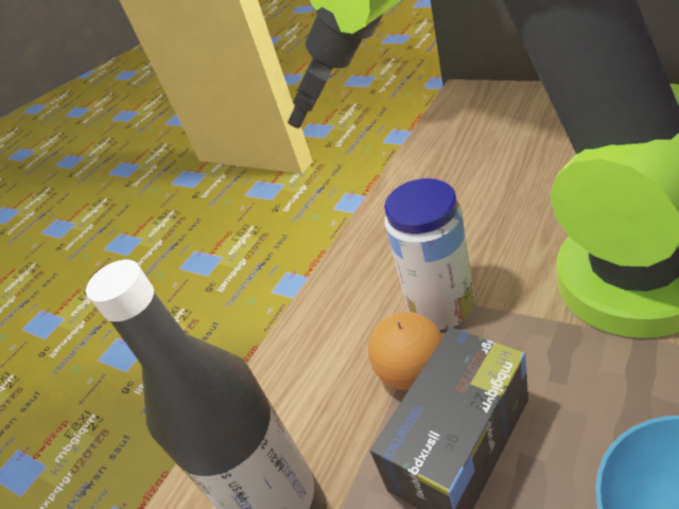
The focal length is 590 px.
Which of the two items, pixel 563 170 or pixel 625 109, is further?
pixel 563 170

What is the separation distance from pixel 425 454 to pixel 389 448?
2.9 centimetres

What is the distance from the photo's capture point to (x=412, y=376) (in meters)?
0.534

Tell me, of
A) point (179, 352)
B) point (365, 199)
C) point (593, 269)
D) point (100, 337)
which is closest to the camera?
point (179, 352)

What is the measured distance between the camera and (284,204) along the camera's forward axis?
191.0 centimetres

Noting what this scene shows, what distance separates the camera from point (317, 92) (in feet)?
2.474

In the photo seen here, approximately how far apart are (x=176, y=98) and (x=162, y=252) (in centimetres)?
56.4

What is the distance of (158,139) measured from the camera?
247.9cm

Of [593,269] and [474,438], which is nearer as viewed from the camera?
[474,438]

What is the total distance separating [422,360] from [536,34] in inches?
11.26

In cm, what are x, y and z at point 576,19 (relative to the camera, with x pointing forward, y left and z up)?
(42.4, -17.2, 17.0)

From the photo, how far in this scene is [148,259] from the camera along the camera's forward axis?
188.1 cm

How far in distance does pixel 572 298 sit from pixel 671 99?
205 mm

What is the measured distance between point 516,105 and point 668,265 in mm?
431

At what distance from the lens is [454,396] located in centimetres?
47.3

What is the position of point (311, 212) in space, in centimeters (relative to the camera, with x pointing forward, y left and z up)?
(184.1, 8.8, 13.2)

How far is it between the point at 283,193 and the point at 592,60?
156.6cm

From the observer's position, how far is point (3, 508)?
133.1cm

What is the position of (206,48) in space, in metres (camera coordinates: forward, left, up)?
(1.805, 0.410, 0.635)

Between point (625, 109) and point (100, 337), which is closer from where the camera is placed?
point (625, 109)

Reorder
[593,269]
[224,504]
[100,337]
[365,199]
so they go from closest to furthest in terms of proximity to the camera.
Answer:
[224,504]
[593,269]
[365,199]
[100,337]

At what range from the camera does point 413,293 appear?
58.4cm

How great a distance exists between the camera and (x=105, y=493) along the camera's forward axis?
4.239 ft
